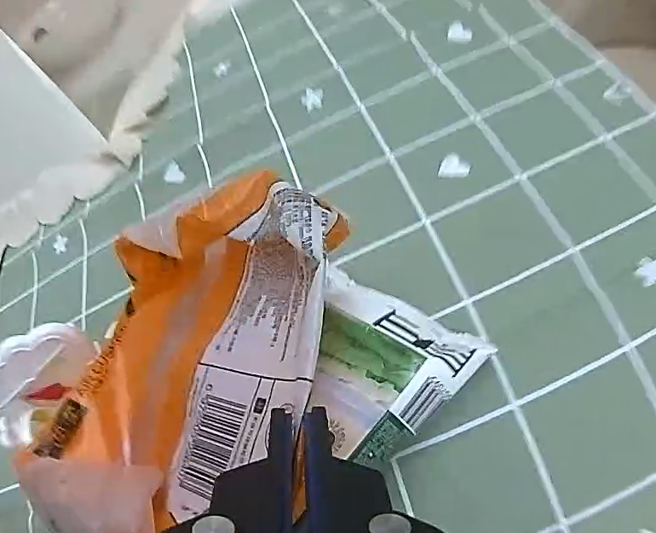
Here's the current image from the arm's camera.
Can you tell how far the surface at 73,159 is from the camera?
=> That's 36.9 centimetres.
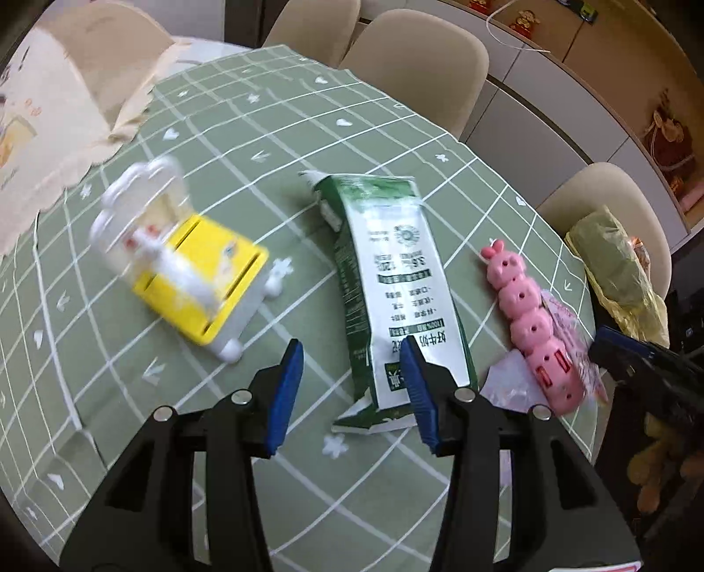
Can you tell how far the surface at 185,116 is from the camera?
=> That's 20.8 centimetres.
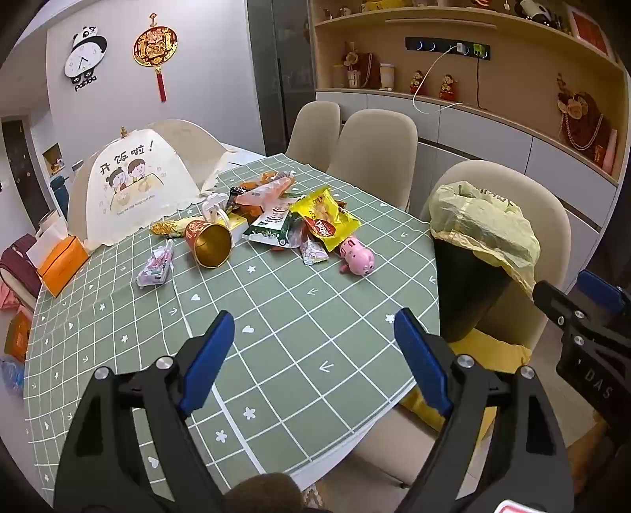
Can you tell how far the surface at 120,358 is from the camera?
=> That's 24.1 centimetres.
